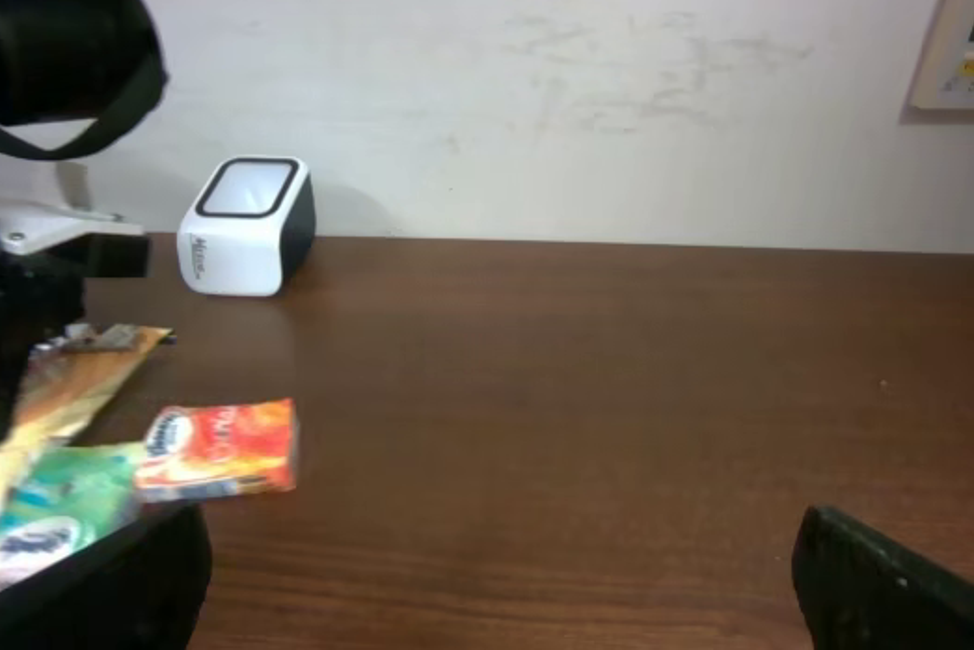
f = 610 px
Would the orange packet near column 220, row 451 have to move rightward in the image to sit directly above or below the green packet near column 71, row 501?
no
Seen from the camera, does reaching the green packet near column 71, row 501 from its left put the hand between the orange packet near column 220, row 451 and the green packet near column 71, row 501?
no
